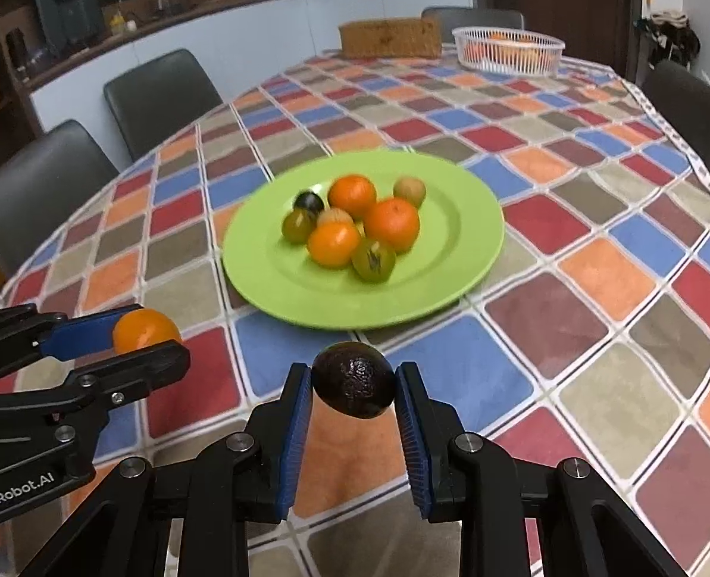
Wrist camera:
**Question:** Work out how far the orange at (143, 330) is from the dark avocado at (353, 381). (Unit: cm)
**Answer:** Straight line: 9.3 cm.

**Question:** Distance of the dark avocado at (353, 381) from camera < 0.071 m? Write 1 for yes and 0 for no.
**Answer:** 0

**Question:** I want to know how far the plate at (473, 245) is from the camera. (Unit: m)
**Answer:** Roughly 0.243 m from the viewpoint.

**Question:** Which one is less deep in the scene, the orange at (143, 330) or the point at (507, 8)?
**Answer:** The closer one is the orange at (143, 330).

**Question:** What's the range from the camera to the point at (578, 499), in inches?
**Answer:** It's roughly 2.2 in from the lens.

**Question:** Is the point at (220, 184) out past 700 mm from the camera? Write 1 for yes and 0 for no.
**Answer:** 0

